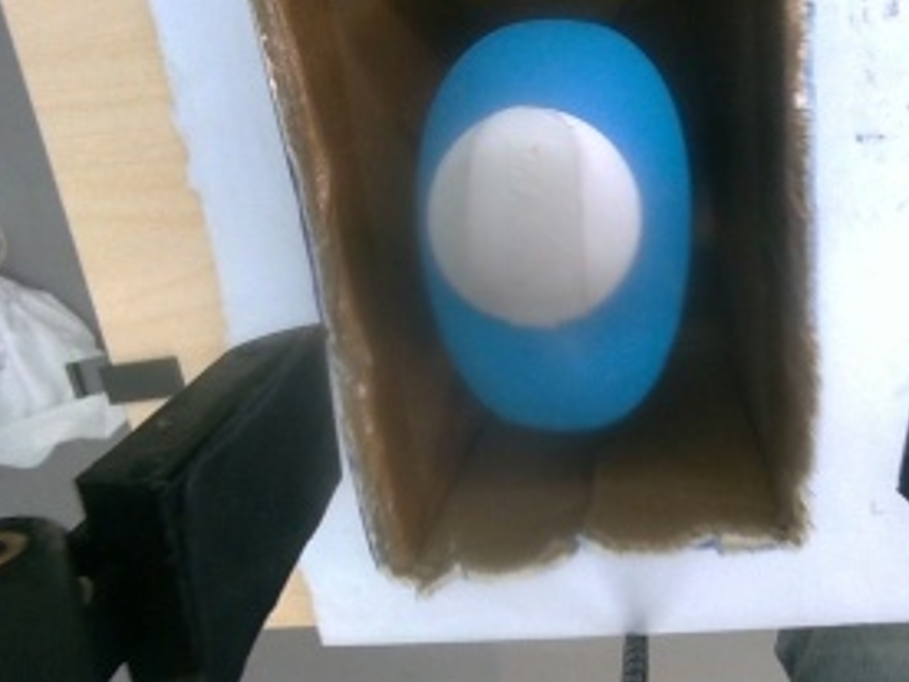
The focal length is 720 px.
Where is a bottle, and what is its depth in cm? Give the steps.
Pixel: (561, 367)
Endpoints: (554, 18), (554, 429)
Size in the image = 429 − 18 = 411 px
Actual size ≈ 8.1 cm
Distance = focal length × actual size ÷ size in the image = 720 × 8.1 ÷ 411 = 14.2 cm
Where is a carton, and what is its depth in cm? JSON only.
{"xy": [396, 354], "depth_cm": 17.4}
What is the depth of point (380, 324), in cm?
16.7
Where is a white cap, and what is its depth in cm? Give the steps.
Pixel: (541, 219)
Endpoints: (440, 171), (629, 265)
Size in the image = √((629 − 440)² + (265 − 171)²) = 211 px
Actual size ≈ 3.2 cm
Distance = focal length × actual size ÷ size in the image = 720 × 3.2 ÷ 211 = 10.9 cm
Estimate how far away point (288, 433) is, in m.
0.087
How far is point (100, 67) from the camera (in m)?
0.325
